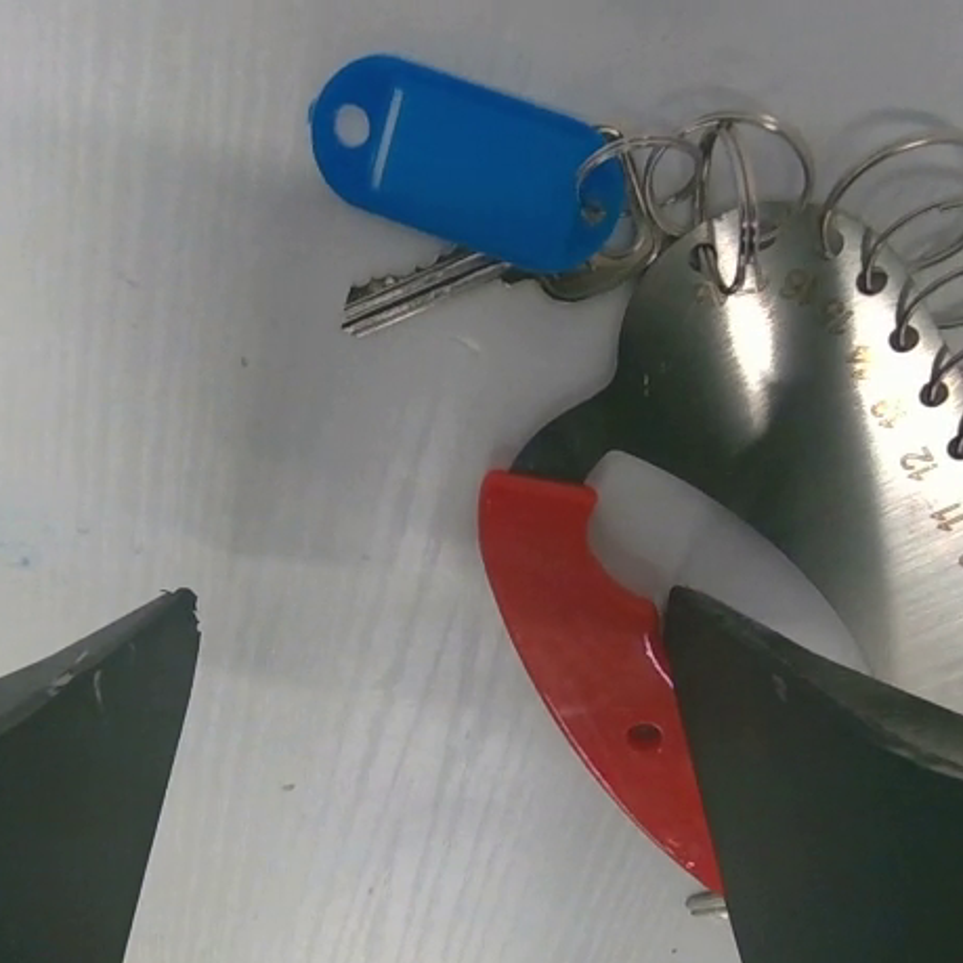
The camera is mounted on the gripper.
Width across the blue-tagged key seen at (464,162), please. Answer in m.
0.022 meters.

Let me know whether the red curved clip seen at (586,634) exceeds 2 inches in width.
No.

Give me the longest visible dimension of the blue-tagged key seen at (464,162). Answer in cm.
5.0 centimeters.

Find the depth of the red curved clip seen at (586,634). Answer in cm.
15.1 centimeters.

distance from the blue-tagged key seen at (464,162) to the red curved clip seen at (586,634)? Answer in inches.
3.3 inches.

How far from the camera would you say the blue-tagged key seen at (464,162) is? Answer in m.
0.124 meters.

